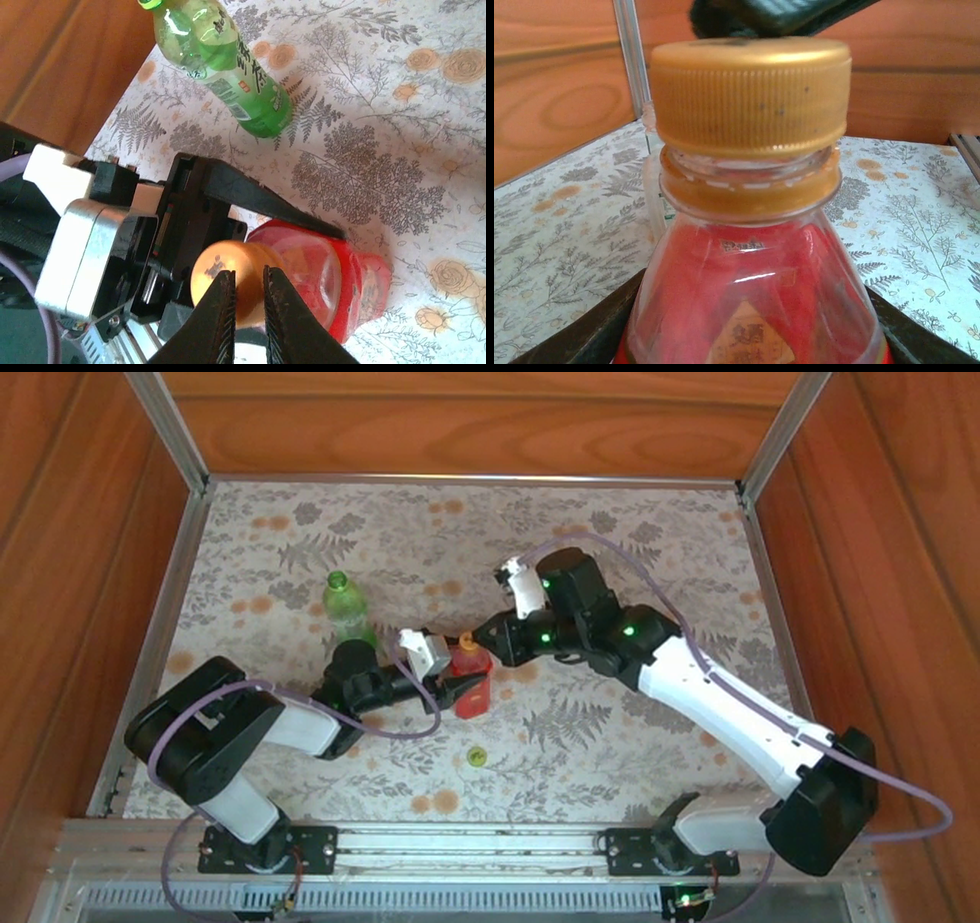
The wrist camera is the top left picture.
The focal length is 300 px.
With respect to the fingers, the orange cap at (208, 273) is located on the left.
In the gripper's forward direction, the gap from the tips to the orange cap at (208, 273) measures 0.005 m.
